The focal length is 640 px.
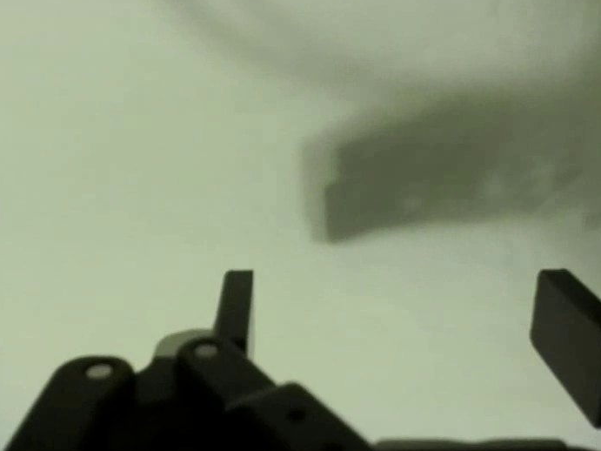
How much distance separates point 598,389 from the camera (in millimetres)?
135

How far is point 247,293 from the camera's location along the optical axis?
0.15 meters

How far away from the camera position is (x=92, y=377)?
0.11 metres

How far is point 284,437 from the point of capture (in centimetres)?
8.8

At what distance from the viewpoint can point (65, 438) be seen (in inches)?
3.71

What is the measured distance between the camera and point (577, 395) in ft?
0.47

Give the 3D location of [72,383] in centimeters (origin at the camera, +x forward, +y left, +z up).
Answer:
(10.7, 3.9, -2.7)

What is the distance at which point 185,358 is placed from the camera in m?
0.12

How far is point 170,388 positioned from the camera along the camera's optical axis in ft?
0.38

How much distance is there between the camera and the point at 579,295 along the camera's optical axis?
0.481ft
